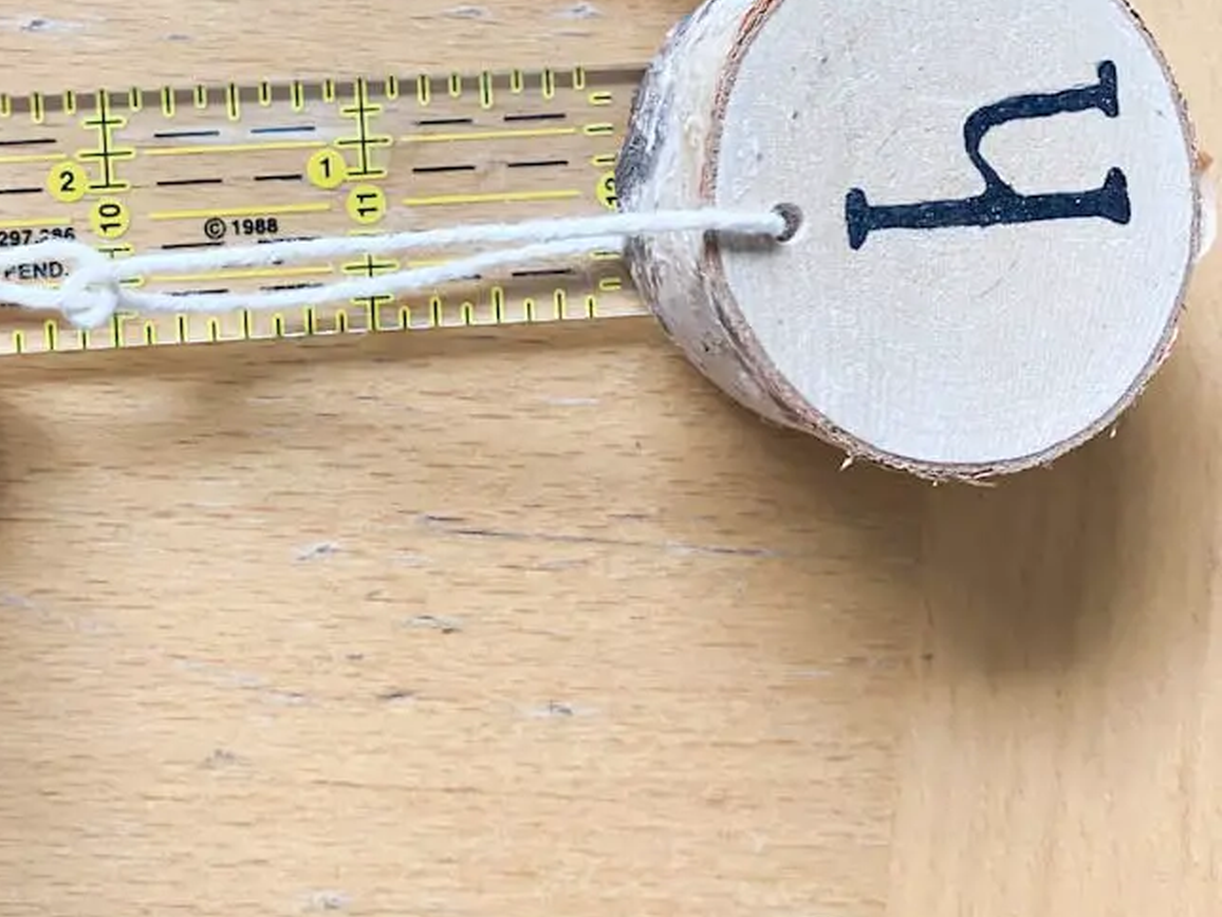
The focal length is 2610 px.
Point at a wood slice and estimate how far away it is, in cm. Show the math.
Pixel: (925, 196)
Opposite edges: (663, 56), (1175, 329)
Apparent size = sqrt((1175 - 663)**2 + (329 - 56)**2) = 580 px
Actual size ~ 5.3 cm
Distance from the camera = focal length * actual size / apparent size = 2610 * 5.3 / 580 = 23.9 cm
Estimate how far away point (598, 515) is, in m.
0.266
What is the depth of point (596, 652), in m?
0.265
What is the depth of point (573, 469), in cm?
26.6
